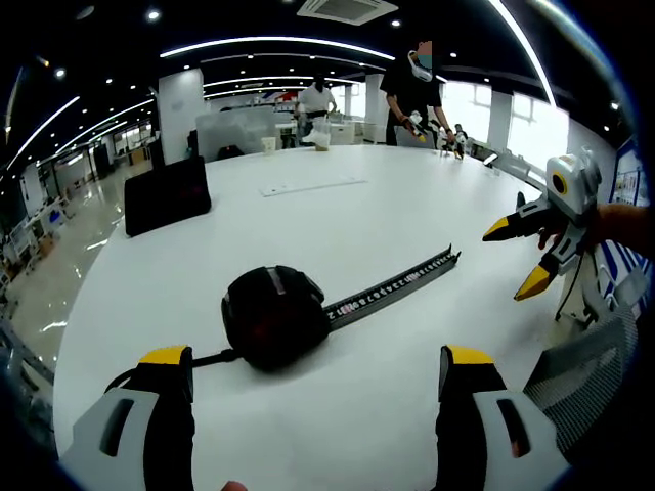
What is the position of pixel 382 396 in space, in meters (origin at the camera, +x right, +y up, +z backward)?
(0.056, -0.135, -0.160)

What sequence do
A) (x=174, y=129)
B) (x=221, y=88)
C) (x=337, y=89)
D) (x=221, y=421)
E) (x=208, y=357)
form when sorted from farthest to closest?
(x=337, y=89), (x=221, y=88), (x=174, y=129), (x=208, y=357), (x=221, y=421)

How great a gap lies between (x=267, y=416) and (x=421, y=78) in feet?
6.45

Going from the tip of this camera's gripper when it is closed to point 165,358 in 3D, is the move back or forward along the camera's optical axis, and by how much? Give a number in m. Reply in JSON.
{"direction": "back", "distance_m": 0.043}

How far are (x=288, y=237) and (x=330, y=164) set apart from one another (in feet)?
1.73

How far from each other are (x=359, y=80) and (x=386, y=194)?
269.83 inches

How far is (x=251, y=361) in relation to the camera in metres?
0.17

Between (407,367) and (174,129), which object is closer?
(407,367)

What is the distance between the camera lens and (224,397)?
15.2 cm

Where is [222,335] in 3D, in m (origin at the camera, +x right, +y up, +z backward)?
(-0.110, -0.095, -0.209)

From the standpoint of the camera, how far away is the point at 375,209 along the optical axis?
0.46 metres

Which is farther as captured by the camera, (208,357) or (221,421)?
(208,357)

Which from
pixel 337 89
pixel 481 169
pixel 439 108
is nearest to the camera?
pixel 481 169

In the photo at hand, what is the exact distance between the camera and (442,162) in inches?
41.59

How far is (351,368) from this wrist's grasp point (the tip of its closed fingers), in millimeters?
94

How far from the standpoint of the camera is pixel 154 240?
36.1cm

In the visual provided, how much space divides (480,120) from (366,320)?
572.7cm

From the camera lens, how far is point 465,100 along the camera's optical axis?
347.8cm

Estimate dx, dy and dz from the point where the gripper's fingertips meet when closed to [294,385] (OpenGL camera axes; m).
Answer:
(-0.029, -0.067, -0.055)

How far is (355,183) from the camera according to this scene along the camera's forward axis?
0.60 meters

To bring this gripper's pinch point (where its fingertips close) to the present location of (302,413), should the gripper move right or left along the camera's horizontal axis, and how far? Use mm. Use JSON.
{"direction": "left", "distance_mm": 20}

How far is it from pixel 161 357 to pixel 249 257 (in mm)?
255

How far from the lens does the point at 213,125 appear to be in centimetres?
92.8

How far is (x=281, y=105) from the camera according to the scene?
488.5 centimetres

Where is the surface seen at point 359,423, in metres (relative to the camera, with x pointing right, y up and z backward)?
(0.033, -0.151, -0.140)

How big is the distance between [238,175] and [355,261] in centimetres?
57.4

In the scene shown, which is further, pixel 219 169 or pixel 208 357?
pixel 219 169
